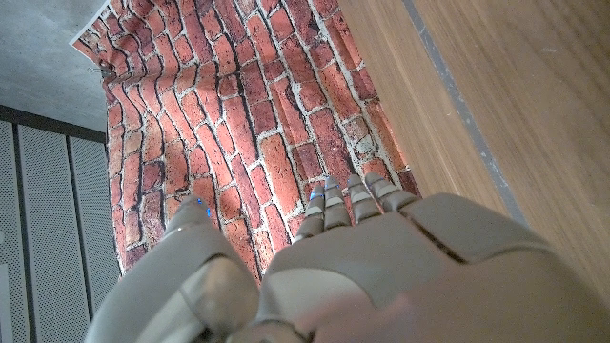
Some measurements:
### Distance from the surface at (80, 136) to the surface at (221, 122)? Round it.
It comes to 124 centimeters.

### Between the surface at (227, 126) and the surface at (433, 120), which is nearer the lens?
Should be the surface at (433, 120).

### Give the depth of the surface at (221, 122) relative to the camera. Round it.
Maybe 58 centimeters.

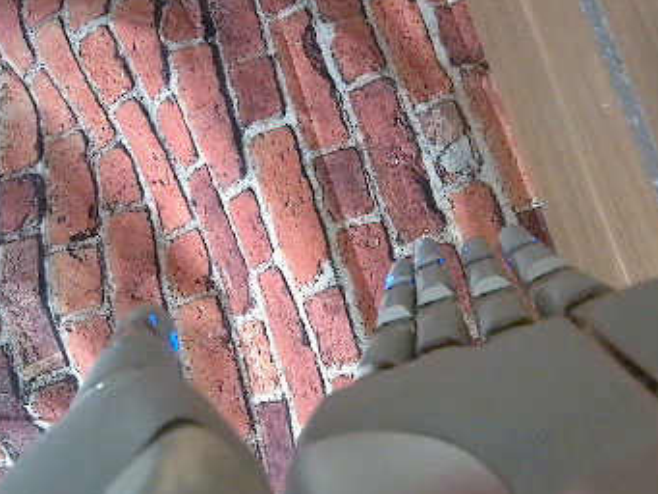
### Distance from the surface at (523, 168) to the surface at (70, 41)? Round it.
It comes to 65 centimeters.

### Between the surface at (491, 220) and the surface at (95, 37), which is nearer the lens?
Should be the surface at (491, 220).

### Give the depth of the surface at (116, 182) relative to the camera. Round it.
Maybe 67 centimeters.

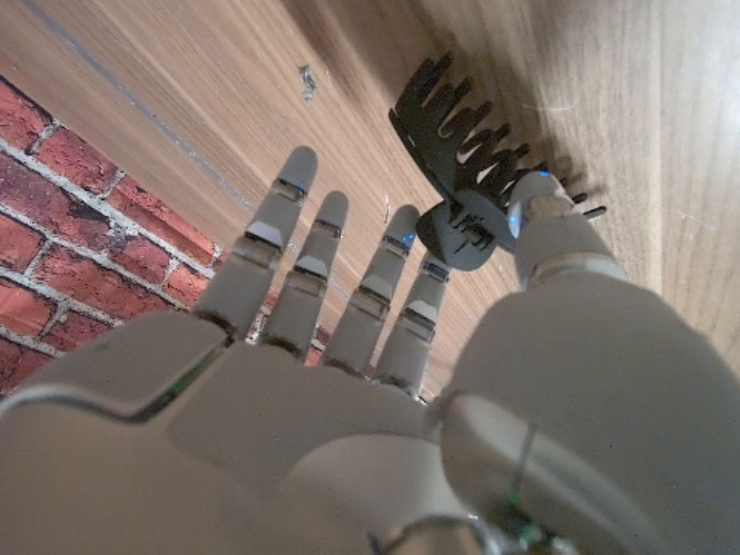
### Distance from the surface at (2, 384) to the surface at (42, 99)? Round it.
It comes to 35 centimeters.

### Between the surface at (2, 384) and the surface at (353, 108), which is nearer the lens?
Should be the surface at (353, 108).

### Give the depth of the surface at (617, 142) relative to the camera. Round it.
Maybe 15 centimeters.

